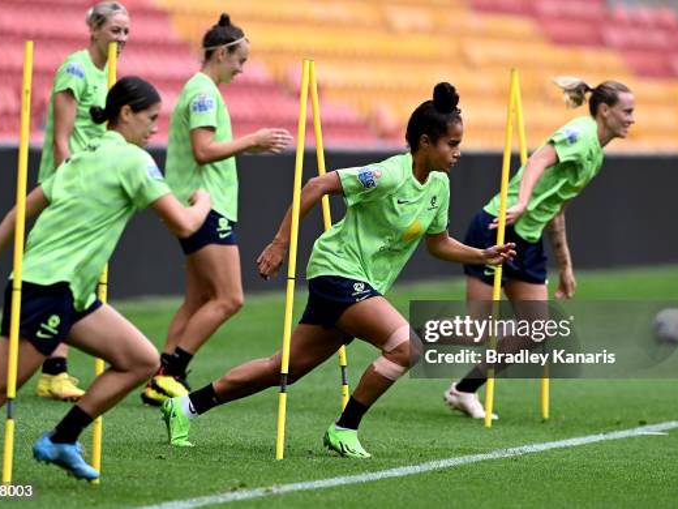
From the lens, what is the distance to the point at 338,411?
792 inches

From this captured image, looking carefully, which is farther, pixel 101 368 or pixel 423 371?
pixel 423 371

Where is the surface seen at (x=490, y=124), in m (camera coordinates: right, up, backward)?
(2.10, 1.80, -45.31)

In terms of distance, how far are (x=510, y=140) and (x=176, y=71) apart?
18145mm

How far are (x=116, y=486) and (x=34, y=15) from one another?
22.1 metres

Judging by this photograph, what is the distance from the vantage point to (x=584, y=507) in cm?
1368

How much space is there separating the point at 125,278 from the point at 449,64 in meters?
16.1

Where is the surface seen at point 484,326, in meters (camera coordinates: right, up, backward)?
(0.90, -0.45, -20.25)

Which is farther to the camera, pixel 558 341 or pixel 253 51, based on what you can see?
pixel 253 51

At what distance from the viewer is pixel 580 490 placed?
14547 millimetres

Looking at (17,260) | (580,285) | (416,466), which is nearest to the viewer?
(17,260)

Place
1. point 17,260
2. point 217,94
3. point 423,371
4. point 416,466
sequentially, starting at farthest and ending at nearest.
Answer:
point 423,371 → point 217,94 → point 416,466 → point 17,260

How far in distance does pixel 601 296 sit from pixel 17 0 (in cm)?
737

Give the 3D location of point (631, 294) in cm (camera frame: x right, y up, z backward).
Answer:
(337, -46, -3766)

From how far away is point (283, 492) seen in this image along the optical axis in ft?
44.8

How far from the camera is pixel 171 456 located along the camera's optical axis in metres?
15.6

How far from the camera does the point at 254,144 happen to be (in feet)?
54.4

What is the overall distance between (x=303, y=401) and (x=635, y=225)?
24.5 metres

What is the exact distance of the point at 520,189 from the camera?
19.0 meters

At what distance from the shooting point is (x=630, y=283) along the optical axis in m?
40.3

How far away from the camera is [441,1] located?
49407 mm

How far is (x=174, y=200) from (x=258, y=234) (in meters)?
21.1
